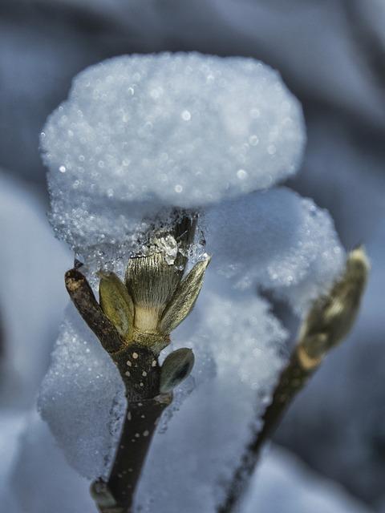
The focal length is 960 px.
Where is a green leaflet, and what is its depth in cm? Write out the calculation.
Pixel: (184, 298)
Endpoints: (164, 332), (207, 258)
Apparent size = √((207 - 164)² + (332 - 258)²) = 86 px
Physical size ≈ 1.5 cm
Distance from the camera = focal length · physical size / apparent size = 960 · 1.5 / 86 = 16.7 cm
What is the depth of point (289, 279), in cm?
21.3
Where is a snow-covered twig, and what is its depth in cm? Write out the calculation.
Pixel: (138, 349)
Endpoints: (121, 512), (184, 216)
Apparent size = √((184 - 121)² + (512 - 216)²) = 303 px
Physical size ≈ 5.5 cm
Distance from the camera = focal length · physical size / apparent size = 960 · 5.5 / 303 = 17.4 cm
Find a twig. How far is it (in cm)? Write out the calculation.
Pixel: (304, 363)
Endpoints: (220, 512), (364, 252)
Apparent size = √((364 - 220)² + (512 - 252)²) = 297 px
Physical size ≈ 6.9 cm
Distance from the camera = focal length · physical size / apparent size = 960 · 6.9 / 297 = 22.3 cm
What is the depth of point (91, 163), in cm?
17.1
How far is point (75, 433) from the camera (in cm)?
20.7
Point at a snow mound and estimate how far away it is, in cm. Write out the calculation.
Pixel: (166, 139)
Endpoints: (48, 173), (296, 101)
Apparent size = √((296 - 48)² + (173 - 101)²) = 258 px
Physical size ≈ 4.6 cm
Distance from the camera = focal length · physical size / apparent size = 960 · 4.6 / 258 = 17.1 cm
